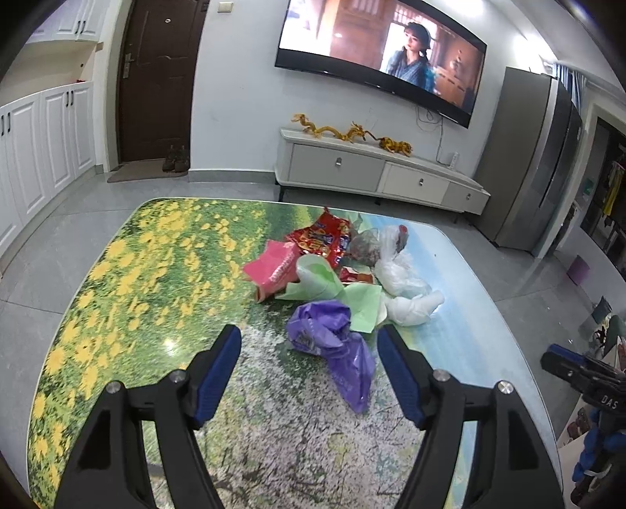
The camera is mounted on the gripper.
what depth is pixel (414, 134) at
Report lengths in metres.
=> 1.502 m or so.
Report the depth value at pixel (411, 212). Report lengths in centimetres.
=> 172.1 cm or so.
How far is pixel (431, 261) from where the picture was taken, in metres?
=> Close to 0.351 m.
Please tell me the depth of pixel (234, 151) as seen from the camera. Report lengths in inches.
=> Around 55.6 in.
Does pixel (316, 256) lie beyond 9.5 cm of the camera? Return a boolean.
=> True
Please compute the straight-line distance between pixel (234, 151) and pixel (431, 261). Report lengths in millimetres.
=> The distance is about 1468 mm.
